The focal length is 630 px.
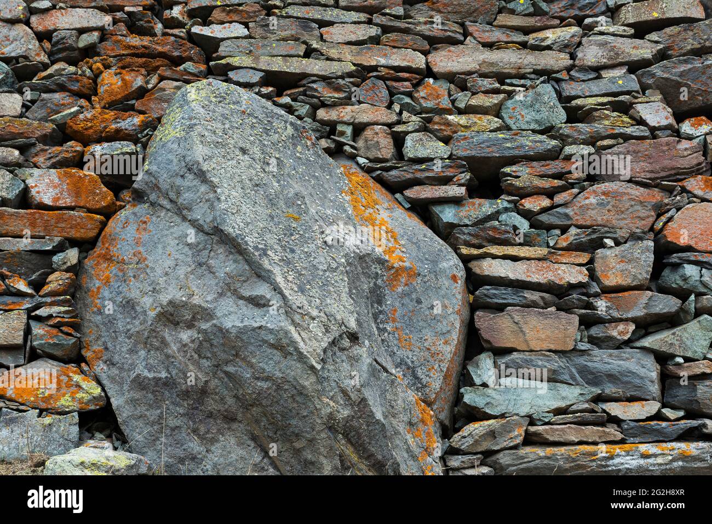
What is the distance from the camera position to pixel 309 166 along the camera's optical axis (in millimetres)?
5191

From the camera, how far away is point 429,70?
6.32m

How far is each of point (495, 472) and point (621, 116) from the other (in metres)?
3.53

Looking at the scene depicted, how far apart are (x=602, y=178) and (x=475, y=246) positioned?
1395 millimetres

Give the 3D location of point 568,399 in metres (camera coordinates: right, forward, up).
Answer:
(1.65, 4.92, -1.07)

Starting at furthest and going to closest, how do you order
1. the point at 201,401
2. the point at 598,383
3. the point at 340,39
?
the point at 340,39
the point at 598,383
the point at 201,401

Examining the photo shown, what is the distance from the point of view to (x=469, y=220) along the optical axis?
18.2 ft

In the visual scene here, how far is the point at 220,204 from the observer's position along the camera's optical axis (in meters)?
4.39

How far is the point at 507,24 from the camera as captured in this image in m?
6.60

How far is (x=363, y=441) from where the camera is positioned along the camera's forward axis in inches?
162

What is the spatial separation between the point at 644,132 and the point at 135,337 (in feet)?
15.7

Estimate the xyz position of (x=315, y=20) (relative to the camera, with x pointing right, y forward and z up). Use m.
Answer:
(-0.40, 6.37, 2.43)

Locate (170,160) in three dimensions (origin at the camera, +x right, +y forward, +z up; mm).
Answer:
(-1378, 4715, 757)

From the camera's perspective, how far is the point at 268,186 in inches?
184

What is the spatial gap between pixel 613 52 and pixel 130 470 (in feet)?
18.8

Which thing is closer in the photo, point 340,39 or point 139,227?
point 139,227

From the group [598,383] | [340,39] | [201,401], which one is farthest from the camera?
[340,39]

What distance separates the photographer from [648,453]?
4.70 meters

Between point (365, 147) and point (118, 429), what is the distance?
313 cm

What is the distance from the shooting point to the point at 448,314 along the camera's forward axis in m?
5.02

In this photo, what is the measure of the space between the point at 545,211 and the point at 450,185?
34.6 inches

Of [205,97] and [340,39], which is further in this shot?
[340,39]
